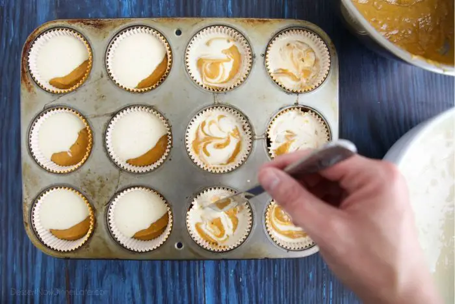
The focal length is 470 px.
The distance of the white paper cupcake liner located at (214, 34) from the metal muffin pan located at (177, 114) is about 0.10 metres.
In reality, the metal muffin pan is 0.37 metres wide.
The white paper cupcake liner located at (214, 34) is approximately 0.08 metres in width.
